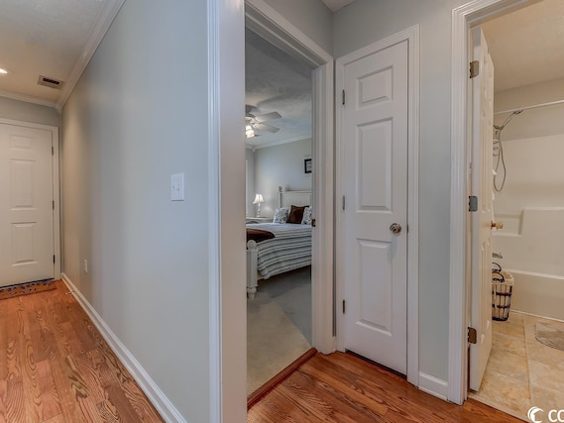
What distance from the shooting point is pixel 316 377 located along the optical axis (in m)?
1.53

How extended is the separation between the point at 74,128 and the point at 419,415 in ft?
12.4

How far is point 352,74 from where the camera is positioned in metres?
1.69

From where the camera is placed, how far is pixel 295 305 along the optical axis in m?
2.64

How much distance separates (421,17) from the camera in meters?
1.43

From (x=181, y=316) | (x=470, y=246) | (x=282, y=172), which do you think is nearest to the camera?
(x=181, y=316)

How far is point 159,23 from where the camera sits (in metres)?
1.24

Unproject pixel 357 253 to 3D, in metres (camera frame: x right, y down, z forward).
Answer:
(0.50, 0.28, 1.71)

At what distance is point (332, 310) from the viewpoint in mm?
1794

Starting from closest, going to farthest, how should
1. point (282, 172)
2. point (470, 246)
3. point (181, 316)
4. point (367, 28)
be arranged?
1. point (181, 316)
2. point (470, 246)
3. point (367, 28)
4. point (282, 172)

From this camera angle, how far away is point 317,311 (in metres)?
1.76

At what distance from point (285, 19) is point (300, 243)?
267cm

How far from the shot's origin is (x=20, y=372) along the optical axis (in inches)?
60.3

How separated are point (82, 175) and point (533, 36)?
154 inches

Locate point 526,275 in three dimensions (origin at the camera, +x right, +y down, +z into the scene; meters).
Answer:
(2.35, 0.62, 2.49)

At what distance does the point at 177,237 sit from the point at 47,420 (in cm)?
111

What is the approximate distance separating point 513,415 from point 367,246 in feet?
3.42

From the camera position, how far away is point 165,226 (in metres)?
1.22

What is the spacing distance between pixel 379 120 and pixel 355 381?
1.57 metres

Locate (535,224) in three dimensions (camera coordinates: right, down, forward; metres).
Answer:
(2.51, 0.13, 2.57)

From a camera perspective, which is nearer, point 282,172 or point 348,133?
point 348,133

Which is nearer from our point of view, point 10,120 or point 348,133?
point 348,133

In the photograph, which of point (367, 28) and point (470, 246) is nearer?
point (470, 246)
